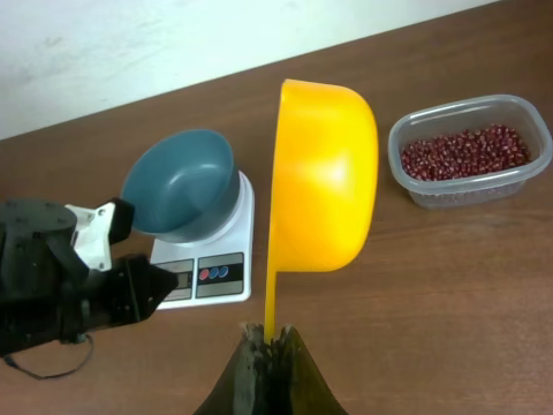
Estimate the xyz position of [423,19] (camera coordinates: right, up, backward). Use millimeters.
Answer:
(260, 333, -656)

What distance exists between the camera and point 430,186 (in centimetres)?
40.0

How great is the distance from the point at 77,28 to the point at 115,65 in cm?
9.0

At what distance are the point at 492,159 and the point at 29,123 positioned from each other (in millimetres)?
975

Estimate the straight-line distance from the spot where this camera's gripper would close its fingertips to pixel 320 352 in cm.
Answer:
35.1

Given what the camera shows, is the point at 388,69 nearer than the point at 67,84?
Yes

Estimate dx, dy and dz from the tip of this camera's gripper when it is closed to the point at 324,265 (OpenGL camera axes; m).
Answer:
(0.013, 0.019, -0.008)

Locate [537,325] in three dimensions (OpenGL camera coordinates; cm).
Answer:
(25.7, -11.6, -36.5)

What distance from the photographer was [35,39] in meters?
0.709

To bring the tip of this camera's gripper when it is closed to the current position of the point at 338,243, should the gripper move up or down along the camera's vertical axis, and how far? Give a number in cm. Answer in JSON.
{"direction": "up", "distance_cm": 2.5}

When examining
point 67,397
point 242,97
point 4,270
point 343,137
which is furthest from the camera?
point 242,97

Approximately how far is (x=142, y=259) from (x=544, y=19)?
0.678 m

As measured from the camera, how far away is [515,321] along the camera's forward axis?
37.3 centimetres

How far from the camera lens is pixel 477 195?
0.424 metres

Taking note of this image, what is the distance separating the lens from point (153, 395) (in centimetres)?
45.4

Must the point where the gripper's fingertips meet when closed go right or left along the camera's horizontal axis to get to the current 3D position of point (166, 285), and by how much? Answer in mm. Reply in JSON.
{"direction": "left", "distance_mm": 126}

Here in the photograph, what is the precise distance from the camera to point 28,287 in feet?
0.911

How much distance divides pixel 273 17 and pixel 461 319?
568 mm

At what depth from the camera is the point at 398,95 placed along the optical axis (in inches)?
23.09

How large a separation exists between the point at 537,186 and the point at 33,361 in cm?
71.4

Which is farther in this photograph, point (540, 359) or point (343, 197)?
point (540, 359)

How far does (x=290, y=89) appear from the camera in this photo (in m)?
0.100

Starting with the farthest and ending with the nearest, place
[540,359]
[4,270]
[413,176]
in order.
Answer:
1. [413,176]
2. [540,359]
3. [4,270]

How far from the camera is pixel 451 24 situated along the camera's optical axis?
634 millimetres

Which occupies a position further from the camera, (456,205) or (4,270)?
(456,205)

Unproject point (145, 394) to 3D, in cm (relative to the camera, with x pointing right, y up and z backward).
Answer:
(-16.1, -23.1, -45.8)

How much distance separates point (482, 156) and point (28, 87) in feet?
2.899
